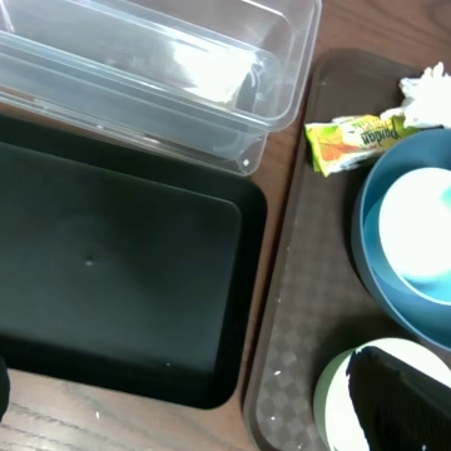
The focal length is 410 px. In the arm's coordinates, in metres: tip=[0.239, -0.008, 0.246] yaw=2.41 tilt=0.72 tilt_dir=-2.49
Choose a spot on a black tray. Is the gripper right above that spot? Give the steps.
Black tray: pixel (74, 258)
Spot straight below the gripper: (125, 340)
Gap right in the image ~ -0.045 m
Gap up in the image ~ 0.066 m
Image right, in the arm's axes = (cos(yaw), sin(yaw)) = (cos(2.41), sin(2.41)) = (-0.744, 0.668)
Image up, in the arm's axes = (-sin(yaw), cos(yaw)) = (-0.668, -0.744)
Move = gap right * image right + gap up * image up = -0.045 * (-0.744, 0.668) + 0.066 * (-0.668, -0.744) = (-0.011, -0.079) m
New position = tip + move = (0.239, -0.008) + (-0.011, -0.079) = (0.228, -0.087) m
Distance to move = sqrt((-0.011)**2 + (-0.079)**2) = 0.080 m
Lined up (within 0.02 m)? 0.080 >= 0.02, so no
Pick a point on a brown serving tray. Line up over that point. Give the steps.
Brown serving tray: pixel (325, 317)
Spot straight below the gripper: (125, 340)
Gap right in the image ~ 0.177 m
Gap up in the image ~ 0.020 m
Image right, in the arm's axes = (cos(yaw), sin(yaw)) = (cos(2.41), sin(2.41)) = (-0.744, 0.668)
Image up, in the arm's axes = (-sin(yaw), cos(yaw)) = (-0.668, -0.744)
Move = gap right * image right + gap up * image up = 0.177 * (-0.744, 0.668) + 0.020 * (-0.668, -0.744) = (-0.145, 0.103) m
New position = tip + move = (0.239, -0.008) + (-0.145, 0.103) = (0.094, 0.095) m
Distance to move = sqrt((-0.145)**2 + 0.103**2) = 0.178 m
Lined up before the move (within 0.02 m)? 0.178 >= 0.02, so no
